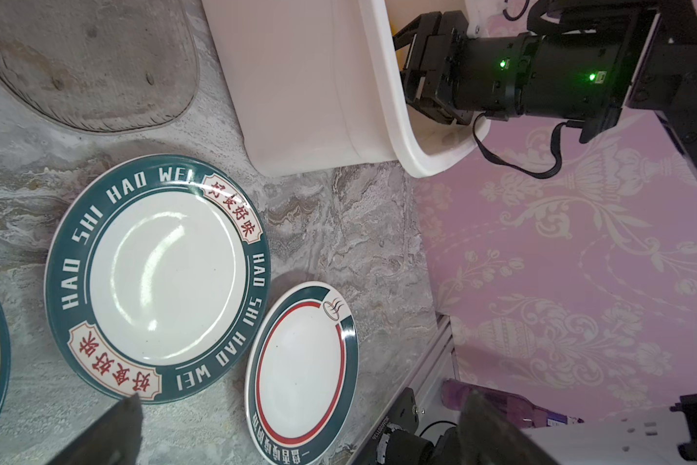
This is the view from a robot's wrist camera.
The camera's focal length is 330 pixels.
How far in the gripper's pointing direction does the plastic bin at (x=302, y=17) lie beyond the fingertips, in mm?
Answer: 207 mm
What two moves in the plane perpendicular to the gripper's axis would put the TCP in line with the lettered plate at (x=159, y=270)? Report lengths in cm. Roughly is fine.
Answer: left by 11 cm, down by 6 cm
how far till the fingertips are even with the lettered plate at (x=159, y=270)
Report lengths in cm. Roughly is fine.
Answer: 16 cm
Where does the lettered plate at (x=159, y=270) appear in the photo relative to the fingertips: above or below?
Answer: above
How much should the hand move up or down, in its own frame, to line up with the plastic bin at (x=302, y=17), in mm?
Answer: up by 107 mm
